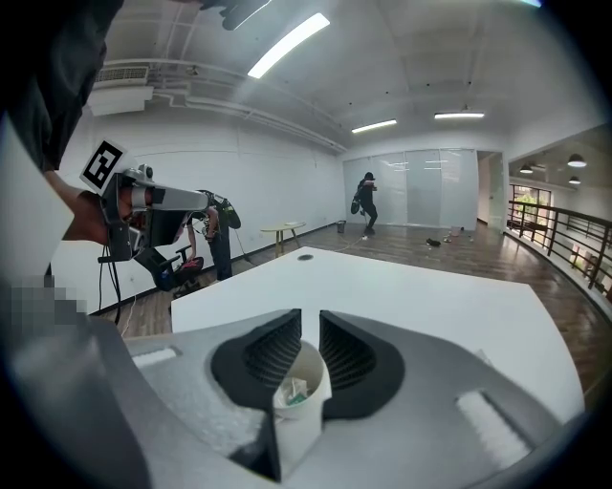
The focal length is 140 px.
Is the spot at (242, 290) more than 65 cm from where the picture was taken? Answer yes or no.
no

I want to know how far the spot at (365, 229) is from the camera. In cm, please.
376.5 cm

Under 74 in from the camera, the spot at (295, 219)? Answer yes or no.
no

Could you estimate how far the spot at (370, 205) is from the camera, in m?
3.237 m

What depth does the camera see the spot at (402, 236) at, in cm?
292.5 cm

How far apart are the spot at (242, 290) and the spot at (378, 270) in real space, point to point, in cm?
38.2 cm

